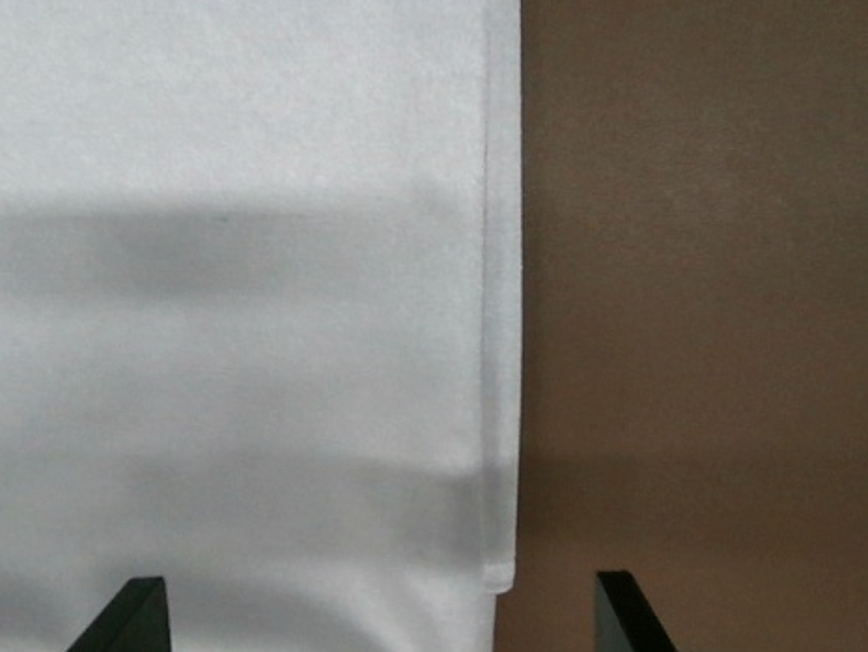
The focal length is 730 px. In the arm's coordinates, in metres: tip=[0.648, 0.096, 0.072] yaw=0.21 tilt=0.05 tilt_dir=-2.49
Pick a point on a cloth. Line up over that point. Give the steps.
Cloth: pixel (176, 129)
Where the gripper would land: (403, 483)
Offset right in the image ≈ -0.067 m
Offset up in the image ≈ 0.109 m
Image right, in the arm's axes = (cos(yaw), sin(yaw)) = (cos(0.21), sin(0.21)) = (0.978, 0.208)
Image up, in the arm's axes = (-sin(yaw), cos(yaw)) = (-0.208, 0.978)
Move = offset right · image right + offset up · image up = -0.067 · (0.978, 0.208) + 0.109 · (-0.208, 0.978) = (-0.088, 0.093) m
Target = tip + move = (0.648, 0.096) + (-0.088, 0.093) = (0.560, 0.189) m
Distance to move = √((-0.088)² + 0.093²) = 0.128 m
Lined up before the move (within 0.02 m)? 0.128 ≥ 0.02, so no
